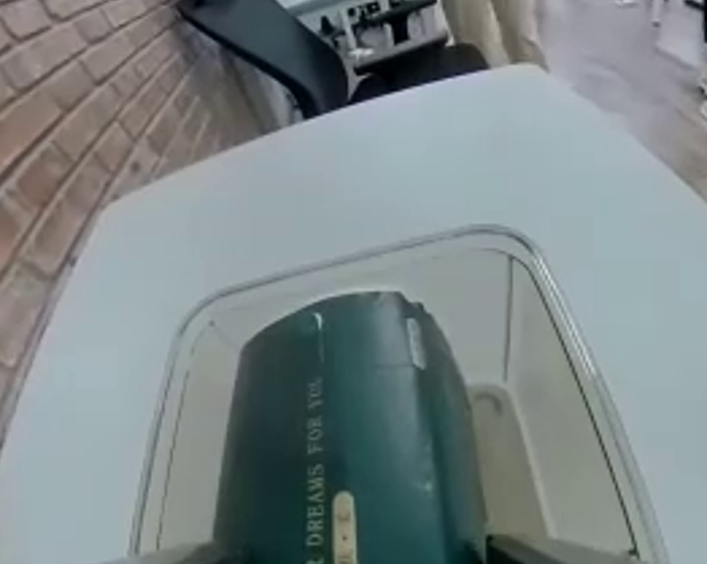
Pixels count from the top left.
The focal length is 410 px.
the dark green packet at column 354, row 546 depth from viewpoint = 0.086 m.
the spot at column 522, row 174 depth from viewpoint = 0.308 m.
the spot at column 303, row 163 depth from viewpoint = 0.417 m.
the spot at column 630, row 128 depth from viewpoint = 1.584 m.
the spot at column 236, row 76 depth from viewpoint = 1.403 m.
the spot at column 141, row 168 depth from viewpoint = 0.659 m.
